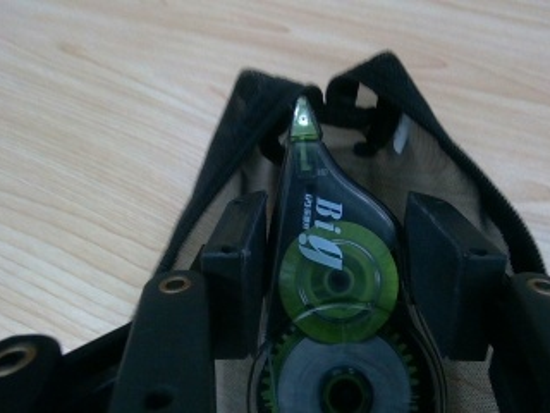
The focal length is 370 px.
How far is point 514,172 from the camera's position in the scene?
0.575 feet

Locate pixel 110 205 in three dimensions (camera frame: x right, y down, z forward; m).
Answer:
(-0.085, 0.000, 0.201)

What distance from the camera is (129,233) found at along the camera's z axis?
193mm

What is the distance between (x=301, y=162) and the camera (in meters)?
0.091

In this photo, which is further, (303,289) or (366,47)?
(366,47)

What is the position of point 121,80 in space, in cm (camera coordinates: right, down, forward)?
(-9.5, -7.8, 23.7)

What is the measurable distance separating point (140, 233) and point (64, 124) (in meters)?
0.092

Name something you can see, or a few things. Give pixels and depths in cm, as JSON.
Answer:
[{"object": "open black pouch", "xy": [229, 129], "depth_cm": 10.9}, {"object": "green correction tape dispenser", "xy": [334, 277], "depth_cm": 8.1}]

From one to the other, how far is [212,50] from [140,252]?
0.435ft

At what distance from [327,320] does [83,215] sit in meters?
0.165

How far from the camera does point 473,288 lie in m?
0.069

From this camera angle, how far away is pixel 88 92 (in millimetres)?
236

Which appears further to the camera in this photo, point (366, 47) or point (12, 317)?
point (366, 47)

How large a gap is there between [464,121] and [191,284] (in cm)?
17.8

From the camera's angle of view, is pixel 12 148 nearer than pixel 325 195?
No

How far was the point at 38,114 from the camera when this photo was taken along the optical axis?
23.5 cm

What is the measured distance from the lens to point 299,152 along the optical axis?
92mm

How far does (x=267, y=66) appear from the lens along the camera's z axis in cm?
22.5
